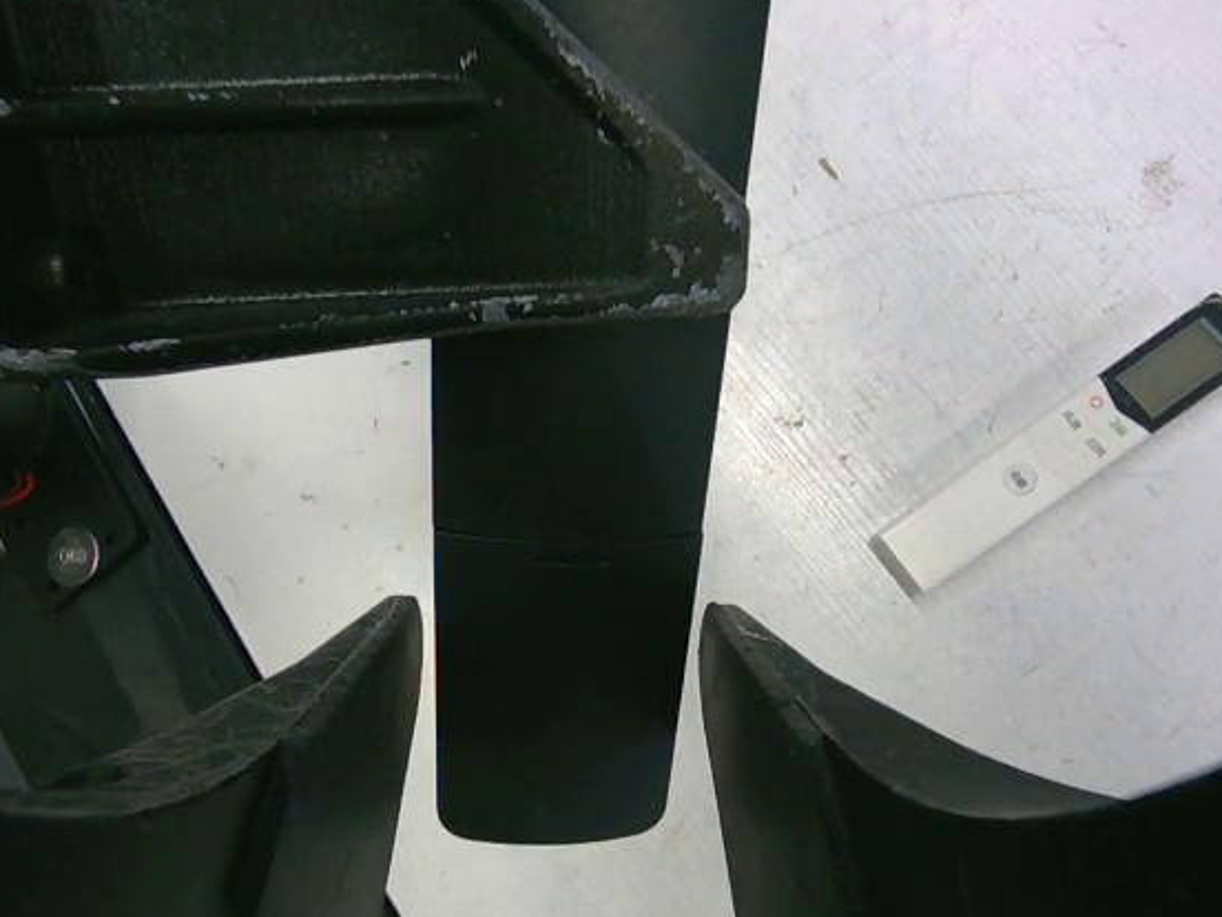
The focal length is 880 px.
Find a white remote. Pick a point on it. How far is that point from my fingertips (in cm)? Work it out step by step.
Where the fingertips would meet: pixel (556, 623), depth ≈ 14.9 cm
White remote: pixel (1209, 344), depth ≈ 31.3 cm
Ahead = object depth - fingertip depth = 31.3 - 14.9 = 16.4 cm
Right of the fingertips ≈ 23.4 cm
Down from the fingertips ≈ -8.0 cm
Distance = sqrt(ahead^2 + right^2 + down^2) = sqrt(16.4^2 + 23.4^2 + (-8.0)^2) = 29.7 cm
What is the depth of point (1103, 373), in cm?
32.0
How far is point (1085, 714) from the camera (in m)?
0.331
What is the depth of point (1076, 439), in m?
0.319
